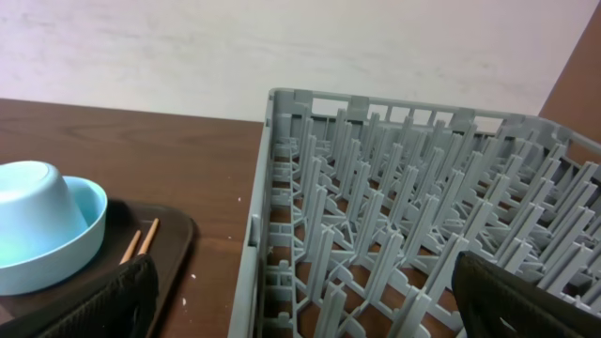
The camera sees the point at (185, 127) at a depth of fifty-six centimetres.
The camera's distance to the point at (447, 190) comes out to thirty-four centimetres.
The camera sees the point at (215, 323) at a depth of twenty-five centimetres.
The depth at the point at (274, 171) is forty-three centimetres.
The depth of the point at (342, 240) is thirty-three centimetres.
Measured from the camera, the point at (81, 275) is twenty-seven centimetres away.
